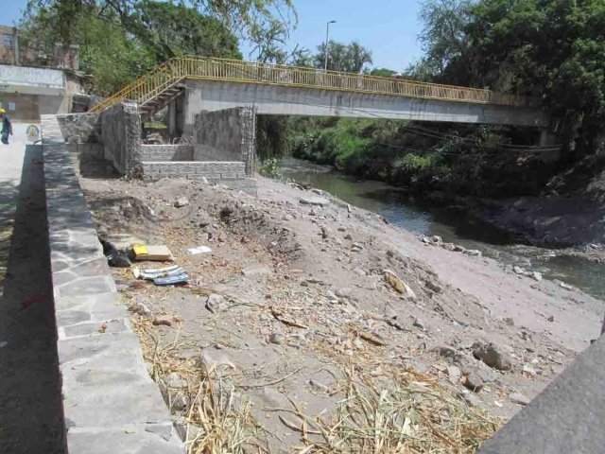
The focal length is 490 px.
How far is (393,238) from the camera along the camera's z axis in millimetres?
13453

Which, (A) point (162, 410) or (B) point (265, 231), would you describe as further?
(B) point (265, 231)

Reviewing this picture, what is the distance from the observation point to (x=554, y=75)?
22.2m

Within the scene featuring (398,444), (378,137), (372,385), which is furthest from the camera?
(378,137)

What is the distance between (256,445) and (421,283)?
563cm

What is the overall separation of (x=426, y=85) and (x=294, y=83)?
7639 millimetres

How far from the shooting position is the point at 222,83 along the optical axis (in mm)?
18906

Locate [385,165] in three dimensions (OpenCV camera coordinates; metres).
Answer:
(5.67, -4.25, 33.50)

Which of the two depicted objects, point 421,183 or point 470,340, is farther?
point 421,183

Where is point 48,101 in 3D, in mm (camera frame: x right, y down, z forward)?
(-14752, -7280, 28391)

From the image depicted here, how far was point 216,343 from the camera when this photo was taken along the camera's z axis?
3.99 m

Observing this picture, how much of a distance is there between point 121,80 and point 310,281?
25.4 metres

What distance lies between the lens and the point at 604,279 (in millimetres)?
14914

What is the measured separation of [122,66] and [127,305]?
2696 cm

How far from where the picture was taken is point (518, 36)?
23.6 metres

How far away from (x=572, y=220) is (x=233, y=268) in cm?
1841

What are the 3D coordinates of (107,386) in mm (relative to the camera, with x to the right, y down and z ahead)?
(-1021, 833, 2555)

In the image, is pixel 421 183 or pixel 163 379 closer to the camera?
pixel 163 379

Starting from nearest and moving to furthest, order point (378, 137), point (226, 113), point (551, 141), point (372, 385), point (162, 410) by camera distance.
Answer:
point (162, 410) → point (372, 385) → point (226, 113) → point (551, 141) → point (378, 137)

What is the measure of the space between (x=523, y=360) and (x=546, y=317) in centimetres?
442

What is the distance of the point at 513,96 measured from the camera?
26.4 m

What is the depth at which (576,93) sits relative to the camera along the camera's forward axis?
840 inches

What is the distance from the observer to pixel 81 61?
34438mm
